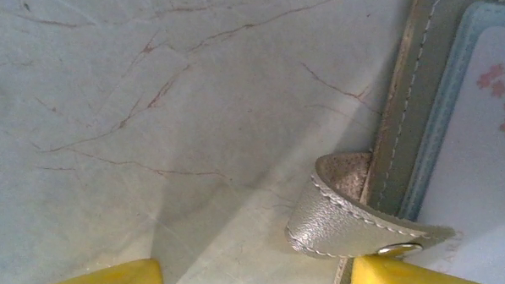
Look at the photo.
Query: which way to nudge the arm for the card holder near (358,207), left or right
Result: right
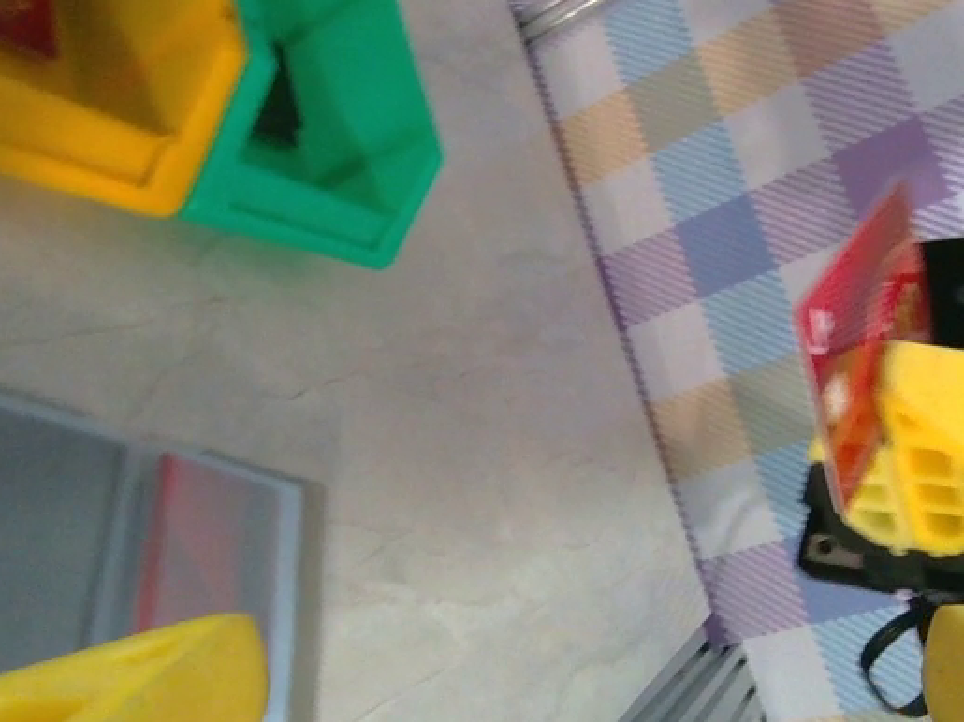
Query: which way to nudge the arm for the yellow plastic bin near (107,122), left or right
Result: left
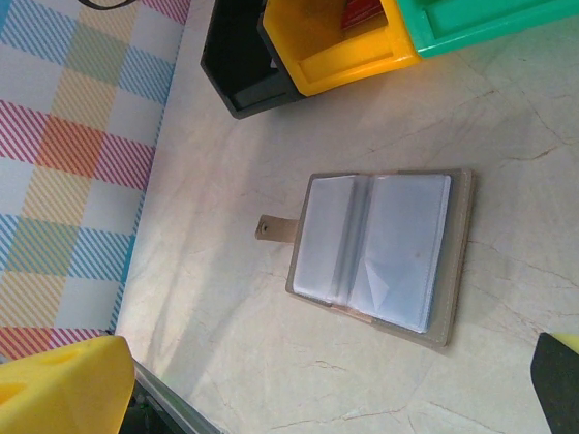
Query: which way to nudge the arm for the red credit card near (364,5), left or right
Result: right
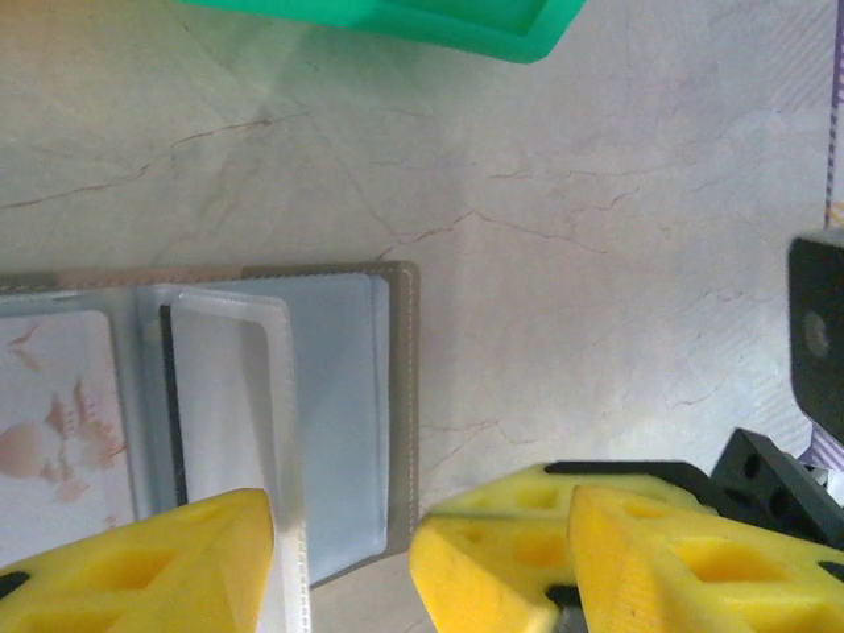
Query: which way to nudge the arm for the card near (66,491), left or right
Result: left
